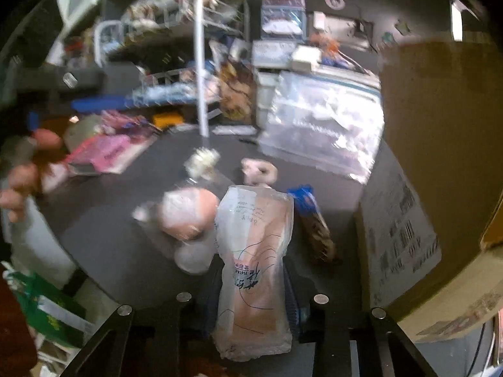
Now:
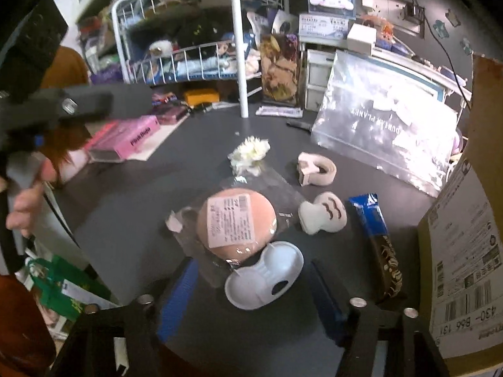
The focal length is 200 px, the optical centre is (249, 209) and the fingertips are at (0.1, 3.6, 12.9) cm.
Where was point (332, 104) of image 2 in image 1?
[276, 118]
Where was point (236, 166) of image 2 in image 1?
[190, 172]
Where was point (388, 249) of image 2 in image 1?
[318, 223]
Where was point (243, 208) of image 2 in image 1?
[193, 199]
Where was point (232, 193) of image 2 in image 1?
[185, 190]
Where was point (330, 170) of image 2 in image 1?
[271, 171]
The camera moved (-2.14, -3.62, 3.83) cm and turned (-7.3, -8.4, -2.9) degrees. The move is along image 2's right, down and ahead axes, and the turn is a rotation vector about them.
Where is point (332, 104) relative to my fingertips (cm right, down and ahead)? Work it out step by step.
Match in image 1: (276, 118)
Lens distortion: too large to triangulate
Depth by eye ≈ 24.1 cm
Right of the camera ≈ 12.0 cm
Down from the camera ≈ -15.3 cm
From the fingertips = (right, down, depth) − fingertips = (12.0, -15.3, 24.1) − (0.1, 3.6, 12.9) = (11.9, -18.9, 11.2) cm
Between the fingers? no
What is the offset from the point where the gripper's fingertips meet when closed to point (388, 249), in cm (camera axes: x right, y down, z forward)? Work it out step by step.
Match in image 1: (318, 223)
Lens distortion: too large to triangulate
Depth by eye ≈ 12.7 cm
Right of the camera ≈ 11.0 cm
Down from the camera ≈ 3.2 cm
From the fingertips = (right, down, depth) − fingertips = (11.0, 3.2, 12.7) − (0.1, 3.6, 12.9) = (10.9, -0.4, -0.2) cm
Between the fingers? no
